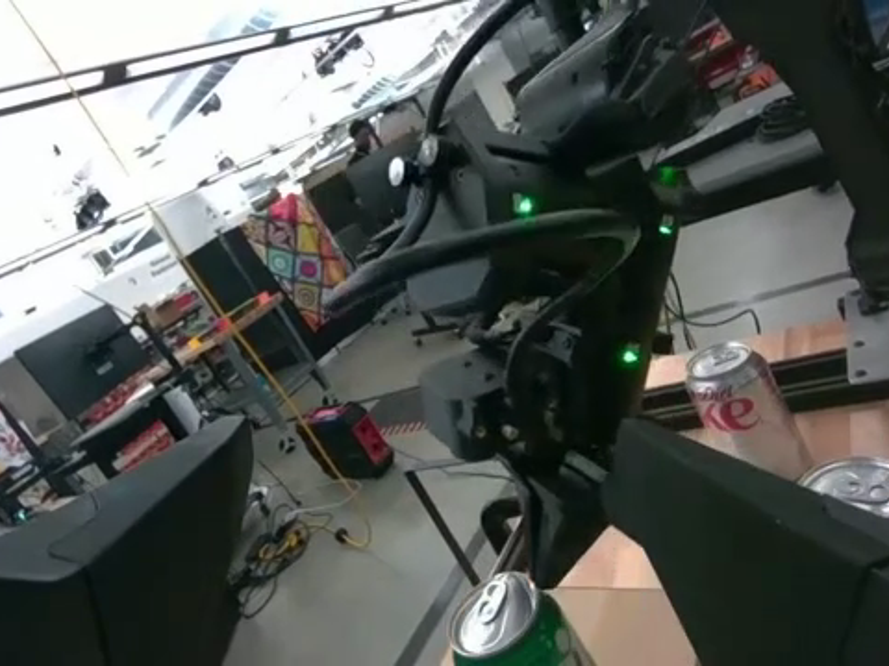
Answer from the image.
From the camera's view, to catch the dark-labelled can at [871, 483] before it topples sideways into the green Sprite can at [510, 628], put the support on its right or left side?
left
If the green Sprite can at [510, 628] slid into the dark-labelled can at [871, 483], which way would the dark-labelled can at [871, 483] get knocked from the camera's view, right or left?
right
